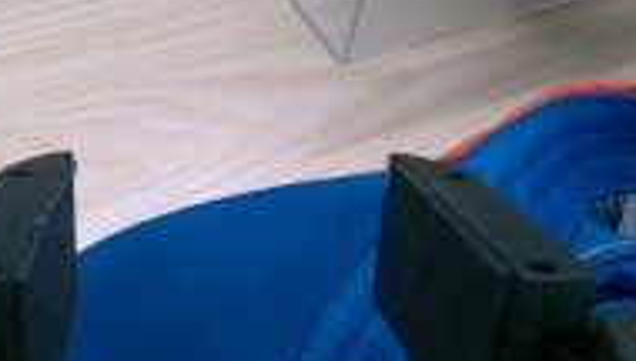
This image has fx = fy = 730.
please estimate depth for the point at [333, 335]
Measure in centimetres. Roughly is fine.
It's about 15 cm away.
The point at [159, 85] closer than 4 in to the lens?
Nope.
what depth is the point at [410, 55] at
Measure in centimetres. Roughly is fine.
Maybe 25 cm.
